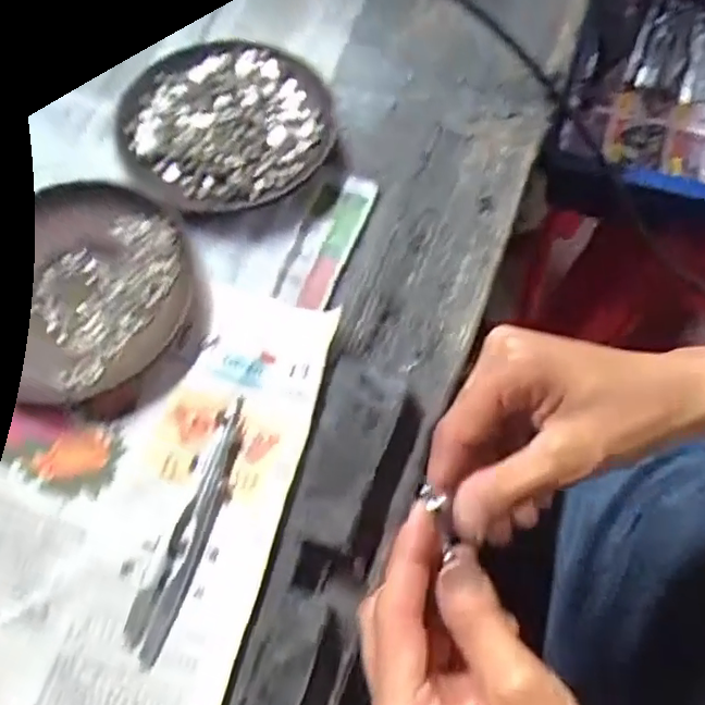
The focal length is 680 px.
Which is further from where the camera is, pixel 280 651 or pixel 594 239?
pixel 594 239

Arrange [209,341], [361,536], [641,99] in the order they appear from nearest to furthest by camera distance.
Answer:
[361,536], [209,341], [641,99]

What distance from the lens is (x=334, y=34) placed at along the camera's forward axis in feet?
1.44

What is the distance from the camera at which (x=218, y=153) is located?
350mm

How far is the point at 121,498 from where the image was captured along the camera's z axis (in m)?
0.30

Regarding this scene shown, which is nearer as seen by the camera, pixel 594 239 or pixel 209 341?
pixel 209 341

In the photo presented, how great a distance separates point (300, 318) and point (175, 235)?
0.07 m

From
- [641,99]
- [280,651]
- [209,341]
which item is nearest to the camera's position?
[280,651]

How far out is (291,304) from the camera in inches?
13.19

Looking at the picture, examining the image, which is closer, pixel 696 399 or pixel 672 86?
pixel 696 399

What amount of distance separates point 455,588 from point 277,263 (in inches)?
7.04

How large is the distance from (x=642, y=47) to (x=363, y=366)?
44.3cm

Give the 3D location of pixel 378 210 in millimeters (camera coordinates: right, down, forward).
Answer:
(14, -75, 358)

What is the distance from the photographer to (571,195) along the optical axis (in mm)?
500

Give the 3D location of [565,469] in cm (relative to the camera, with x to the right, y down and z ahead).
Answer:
(8.0, 4.4, 25.5)

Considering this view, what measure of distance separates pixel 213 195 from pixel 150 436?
12.8cm

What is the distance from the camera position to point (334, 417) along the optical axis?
0.30 m

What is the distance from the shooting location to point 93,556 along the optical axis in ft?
0.95

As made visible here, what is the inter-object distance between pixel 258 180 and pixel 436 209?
0.307 feet

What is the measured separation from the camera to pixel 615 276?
57.3 centimetres

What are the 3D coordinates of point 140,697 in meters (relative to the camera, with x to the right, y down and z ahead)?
(-0.084, 0.137, 0.268)

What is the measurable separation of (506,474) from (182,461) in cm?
14.4

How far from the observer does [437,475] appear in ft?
0.90
